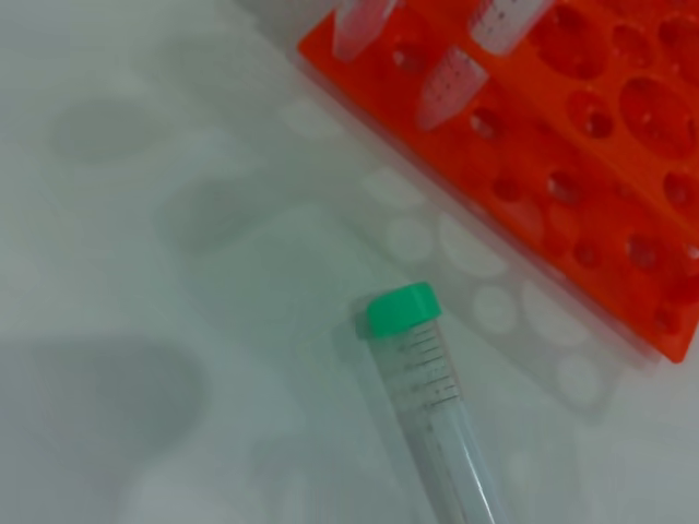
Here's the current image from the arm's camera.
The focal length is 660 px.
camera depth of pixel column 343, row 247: 208 mm
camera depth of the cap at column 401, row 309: 186 mm
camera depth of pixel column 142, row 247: 186 mm
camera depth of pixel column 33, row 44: 196 mm
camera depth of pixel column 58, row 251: 178 mm
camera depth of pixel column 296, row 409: 185 mm
